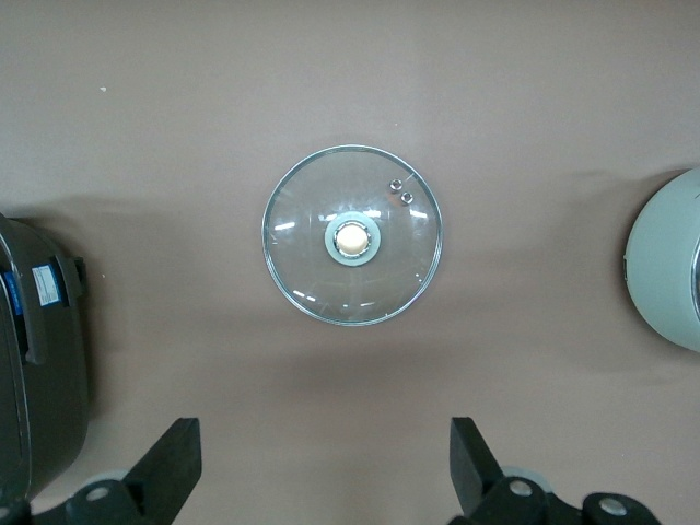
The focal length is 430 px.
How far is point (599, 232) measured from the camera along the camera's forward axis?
568 mm

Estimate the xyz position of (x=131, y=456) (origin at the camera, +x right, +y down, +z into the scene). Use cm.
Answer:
(-32.0, 27.4, 60.7)

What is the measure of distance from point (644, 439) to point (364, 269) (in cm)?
47.5

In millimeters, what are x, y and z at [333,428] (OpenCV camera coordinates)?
(-29, 229, 603)

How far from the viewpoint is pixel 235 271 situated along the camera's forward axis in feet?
1.880

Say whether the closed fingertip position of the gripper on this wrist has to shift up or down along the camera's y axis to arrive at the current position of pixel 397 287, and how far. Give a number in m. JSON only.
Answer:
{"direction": "up", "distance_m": 0.035}

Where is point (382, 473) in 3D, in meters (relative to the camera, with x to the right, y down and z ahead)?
(0.042, 0.298, 0.612)

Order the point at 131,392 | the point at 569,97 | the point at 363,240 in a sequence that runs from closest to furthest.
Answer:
the point at 363,240 < the point at 569,97 < the point at 131,392

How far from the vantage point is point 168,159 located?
0.553m

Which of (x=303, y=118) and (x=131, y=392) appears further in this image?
(x=131, y=392)

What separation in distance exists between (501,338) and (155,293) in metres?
0.479

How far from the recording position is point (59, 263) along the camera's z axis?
0.500m

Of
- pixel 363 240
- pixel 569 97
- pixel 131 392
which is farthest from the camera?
pixel 131 392

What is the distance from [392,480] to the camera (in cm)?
61.3

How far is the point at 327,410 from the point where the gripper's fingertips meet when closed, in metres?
0.458

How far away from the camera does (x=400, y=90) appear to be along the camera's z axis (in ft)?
1.781

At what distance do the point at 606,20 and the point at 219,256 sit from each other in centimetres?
58.4

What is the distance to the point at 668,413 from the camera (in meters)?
0.601

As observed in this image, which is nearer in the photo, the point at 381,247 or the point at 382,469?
the point at 381,247

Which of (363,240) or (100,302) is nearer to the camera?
(363,240)

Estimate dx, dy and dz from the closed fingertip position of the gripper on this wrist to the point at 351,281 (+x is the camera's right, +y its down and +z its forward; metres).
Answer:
(0.008, -0.043, 0.411)

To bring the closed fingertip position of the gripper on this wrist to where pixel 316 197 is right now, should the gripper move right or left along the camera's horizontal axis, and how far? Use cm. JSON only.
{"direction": "left", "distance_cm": 3.8}

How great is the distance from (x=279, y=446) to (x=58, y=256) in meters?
0.381

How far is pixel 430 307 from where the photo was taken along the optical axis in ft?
1.905

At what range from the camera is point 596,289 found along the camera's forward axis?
578mm

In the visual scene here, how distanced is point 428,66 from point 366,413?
47.5 cm

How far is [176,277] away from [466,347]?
0.409 metres
